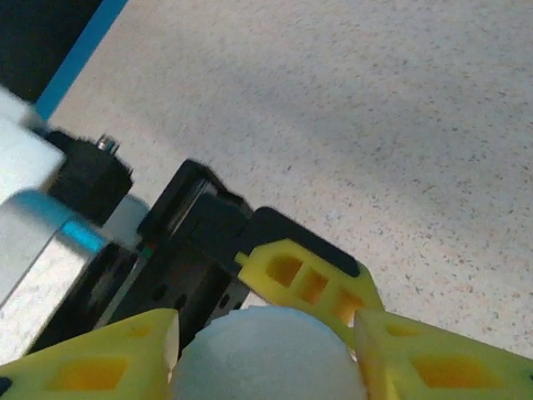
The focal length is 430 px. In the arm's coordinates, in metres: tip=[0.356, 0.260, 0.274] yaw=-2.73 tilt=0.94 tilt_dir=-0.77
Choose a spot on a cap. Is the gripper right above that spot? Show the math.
Cap: pixel (269, 376)
Where the gripper would land: (267, 331)
Gap right in the image: about 0.005 m
Gap up in the image: about -0.008 m
Image right, in the arm's axes = (cos(yaw), sin(yaw)) = (cos(-2.73), sin(-2.73)) = (-0.916, -0.400)
Image up, in the arm's axes = (-sin(yaw), cos(yaw)) = (0.400, -0.916)
Move = gap right * image right + gap up * image up = 0.005 * (-0.916, -0.400) + (-0.008) * (0.400, -0.916) = (-0.008, 0.005) m
Target = tip + move = (0.356, 0.260) + (-0.008, 0.005) = (0.348, 0.265) m
Length of the move = sqrt((-0.008)^2 + 0.005^2) = 0.009 m
Lined up (within 0.02 m)? 0.009 < 0.02, so yes
